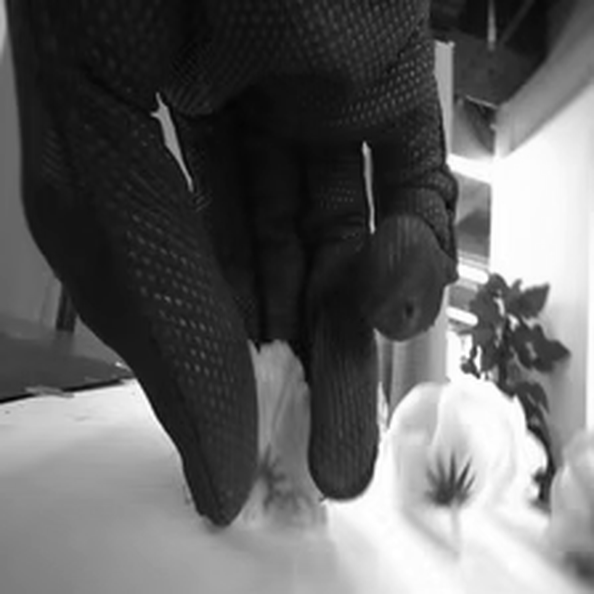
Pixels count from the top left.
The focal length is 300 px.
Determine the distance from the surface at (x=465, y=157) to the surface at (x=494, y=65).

distance from the surface at (x=465, y=157) to the surface at (x=494, y=65) is roughly 0.6 meters

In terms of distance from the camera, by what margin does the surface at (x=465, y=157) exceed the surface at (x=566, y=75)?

Depth-wise, the surface at (x=465, y=157) exceeds the surface at (x=566, y=75) by 0.6 meters.

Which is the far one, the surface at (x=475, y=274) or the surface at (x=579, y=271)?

Between the surface at (x=475, y=274) and the surface at (x=579, y=271), the one lying at greater depth is the surface at (x=475, y=274).

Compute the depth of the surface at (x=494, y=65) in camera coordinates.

Seen from the camera, the surface at (x=494, y=65) lies at a depth of 2.9 meters.

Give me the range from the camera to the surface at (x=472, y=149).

From the viewpoint of this photo, the surface at (x=472, y=149) is 3.3 meters away.

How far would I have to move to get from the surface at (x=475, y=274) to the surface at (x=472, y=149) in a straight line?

The distance from the surface at (x=475, y=274) to the surface at (x=472, y=149) is 0.8 meters.

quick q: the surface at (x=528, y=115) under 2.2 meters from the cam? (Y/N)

N

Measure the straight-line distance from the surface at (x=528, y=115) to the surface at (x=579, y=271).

The distance from the surface at (x=528, y=115) to the surface at (x=579, y=271) is 1.1 meters.

